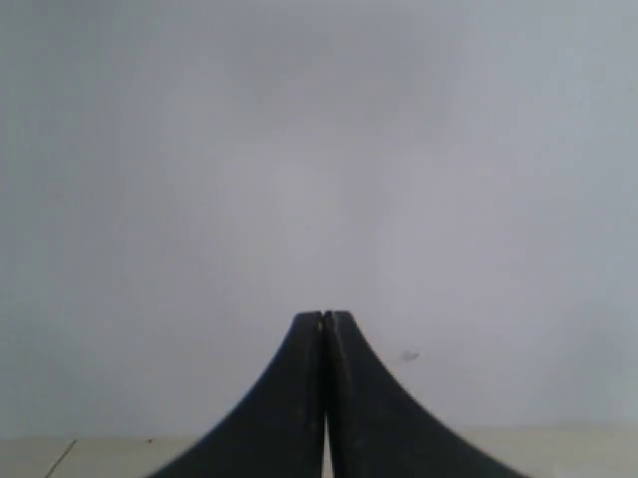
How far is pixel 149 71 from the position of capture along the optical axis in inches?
22.05

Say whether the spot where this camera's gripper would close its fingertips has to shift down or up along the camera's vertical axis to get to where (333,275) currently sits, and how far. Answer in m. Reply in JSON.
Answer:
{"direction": "down", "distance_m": 0.045}

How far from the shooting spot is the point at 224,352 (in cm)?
66.5

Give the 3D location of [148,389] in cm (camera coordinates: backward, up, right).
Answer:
(-67.6, -23.7, -23.1)

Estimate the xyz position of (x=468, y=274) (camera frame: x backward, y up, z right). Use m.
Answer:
(-0.649, -0.076, 0.199)

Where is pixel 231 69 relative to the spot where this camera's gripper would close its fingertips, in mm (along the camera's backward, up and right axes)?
(-443, 201, -99)

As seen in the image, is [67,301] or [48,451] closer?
[67,301]

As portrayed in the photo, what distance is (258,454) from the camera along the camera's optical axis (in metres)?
0.063

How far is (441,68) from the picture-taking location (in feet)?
1.880

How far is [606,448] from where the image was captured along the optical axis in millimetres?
663

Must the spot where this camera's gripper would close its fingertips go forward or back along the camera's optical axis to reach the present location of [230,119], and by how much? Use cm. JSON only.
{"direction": "forward", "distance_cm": 45.8}

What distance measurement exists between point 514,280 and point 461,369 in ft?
0.485

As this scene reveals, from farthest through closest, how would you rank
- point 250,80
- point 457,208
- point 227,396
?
point 227,396, point 457,208, point 250,80

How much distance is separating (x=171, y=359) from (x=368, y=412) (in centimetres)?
64.6

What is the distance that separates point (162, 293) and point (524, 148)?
49.0cm

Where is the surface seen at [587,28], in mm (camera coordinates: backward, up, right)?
(-570, 217, 311)

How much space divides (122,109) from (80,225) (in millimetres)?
155

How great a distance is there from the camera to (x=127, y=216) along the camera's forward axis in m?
0.606

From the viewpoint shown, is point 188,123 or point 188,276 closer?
point 188,123

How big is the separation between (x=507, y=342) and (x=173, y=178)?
0.494 m

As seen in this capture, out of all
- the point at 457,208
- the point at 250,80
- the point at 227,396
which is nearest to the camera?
the point at 250,80

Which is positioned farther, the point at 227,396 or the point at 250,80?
the point at 227,396

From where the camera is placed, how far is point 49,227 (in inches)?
23.85

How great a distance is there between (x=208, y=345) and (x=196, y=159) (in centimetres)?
25.1

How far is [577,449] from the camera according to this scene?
0.667m

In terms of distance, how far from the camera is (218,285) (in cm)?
63.7

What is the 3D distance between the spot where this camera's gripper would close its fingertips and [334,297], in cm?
53.6
